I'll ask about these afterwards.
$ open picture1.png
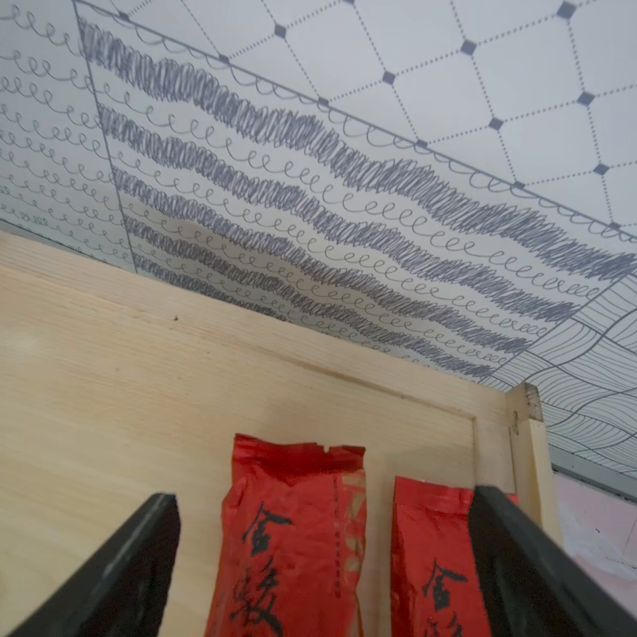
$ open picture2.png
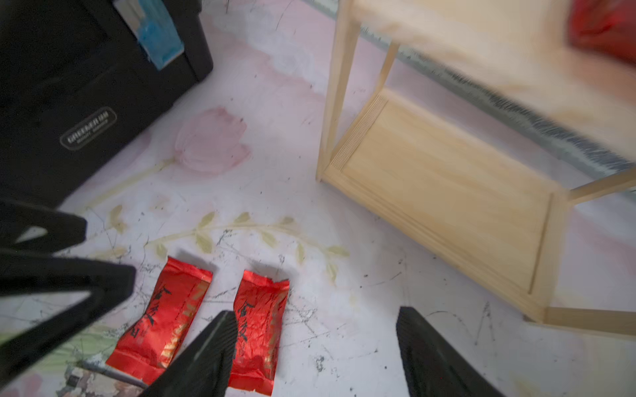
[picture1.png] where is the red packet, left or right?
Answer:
right
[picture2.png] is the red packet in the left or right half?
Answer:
left
